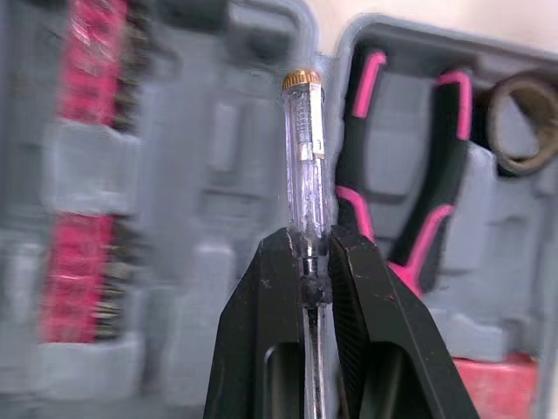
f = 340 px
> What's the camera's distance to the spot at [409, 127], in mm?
147 mm
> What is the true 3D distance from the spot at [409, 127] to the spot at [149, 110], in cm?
10.7 cm
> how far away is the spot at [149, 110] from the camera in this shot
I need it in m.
0.131 m
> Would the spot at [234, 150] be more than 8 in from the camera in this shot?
No
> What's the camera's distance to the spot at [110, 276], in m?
0.128 m
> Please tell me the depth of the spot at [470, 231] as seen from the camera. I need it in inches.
5.9 in
